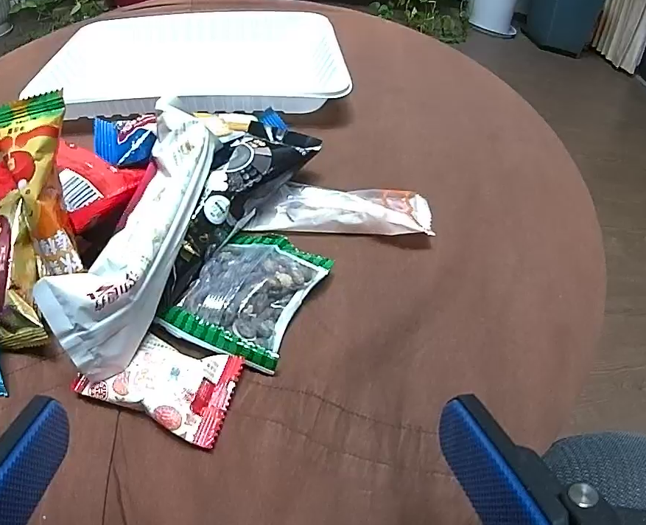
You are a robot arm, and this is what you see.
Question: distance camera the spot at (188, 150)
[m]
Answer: Its depth is about 0.229 m.

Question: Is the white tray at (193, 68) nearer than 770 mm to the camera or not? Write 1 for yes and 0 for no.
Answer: 1

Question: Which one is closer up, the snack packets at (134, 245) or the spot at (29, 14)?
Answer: It's the snack packets at (134, 245).

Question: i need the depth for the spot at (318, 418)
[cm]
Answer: Roughly 19.7 cm from the viewpoint.

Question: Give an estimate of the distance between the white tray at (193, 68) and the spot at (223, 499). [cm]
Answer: About 38.2 cm.

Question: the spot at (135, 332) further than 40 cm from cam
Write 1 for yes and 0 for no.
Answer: 0

